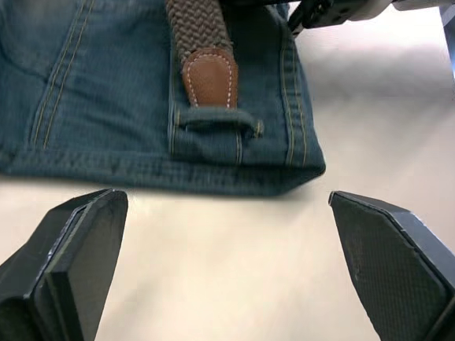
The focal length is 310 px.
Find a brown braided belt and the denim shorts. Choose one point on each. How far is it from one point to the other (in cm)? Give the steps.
Brown braided belt: pixel (202, 41), depth ≈ 17.5 cm
Denim shorts: pixel (73, 93), depth ≈ 19.1 cm
Gap across the image ≈ 8.5 cm
Depth gap = 19.1 − 17.5 = 1.6 cm
Total distance = √(gap across the image² + depth gap²) = √(8.5² + 1.6²) = 8.6 cm
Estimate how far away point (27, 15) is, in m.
0.20
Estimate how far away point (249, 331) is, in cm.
14.3
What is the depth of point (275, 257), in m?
0.17
